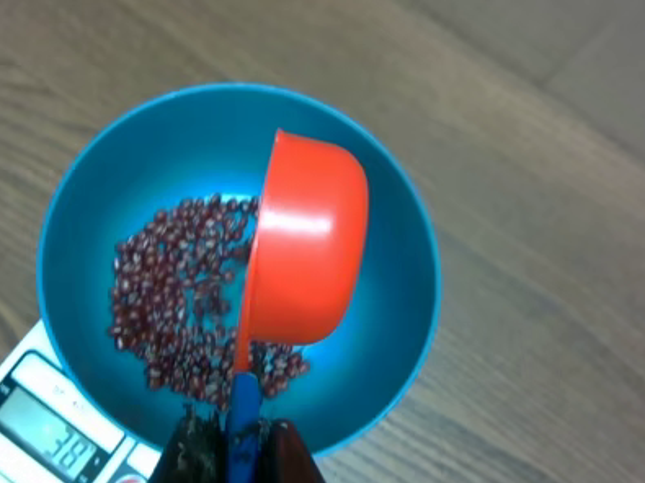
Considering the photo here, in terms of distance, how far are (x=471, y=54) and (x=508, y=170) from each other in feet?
0.335

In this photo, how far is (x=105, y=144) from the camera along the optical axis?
8.70 inches

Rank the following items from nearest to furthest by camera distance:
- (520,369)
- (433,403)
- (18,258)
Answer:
(18,258)
(433,403)
(520,369)

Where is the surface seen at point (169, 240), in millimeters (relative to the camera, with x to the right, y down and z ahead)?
(-80, 0, 268)

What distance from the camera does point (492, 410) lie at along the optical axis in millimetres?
332

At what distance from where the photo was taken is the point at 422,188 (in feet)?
1.235

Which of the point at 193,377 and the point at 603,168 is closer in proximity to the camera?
the point at 193,377

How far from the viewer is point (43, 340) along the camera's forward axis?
0.256m

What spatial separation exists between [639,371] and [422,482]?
16.9cm

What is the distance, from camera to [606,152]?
1.419 ft

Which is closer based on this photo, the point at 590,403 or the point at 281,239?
the point at 281,239

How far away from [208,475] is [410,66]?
39.1cm

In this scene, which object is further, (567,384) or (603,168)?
(603,168)

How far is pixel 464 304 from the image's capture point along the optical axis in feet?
1.158

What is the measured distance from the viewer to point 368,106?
0.390 m

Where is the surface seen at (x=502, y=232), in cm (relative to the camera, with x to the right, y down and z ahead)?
(12.1, -0.6, 38.0)

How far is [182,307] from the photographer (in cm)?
26.1

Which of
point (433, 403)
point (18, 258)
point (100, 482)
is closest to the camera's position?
point (100, 482)

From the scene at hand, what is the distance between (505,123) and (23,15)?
1.165 feet

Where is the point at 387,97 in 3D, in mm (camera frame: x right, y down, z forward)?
(46, -105, 398)

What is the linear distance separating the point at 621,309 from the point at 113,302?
330 millimetres

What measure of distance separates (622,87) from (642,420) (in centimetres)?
22.8

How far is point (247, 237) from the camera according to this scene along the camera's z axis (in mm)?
285
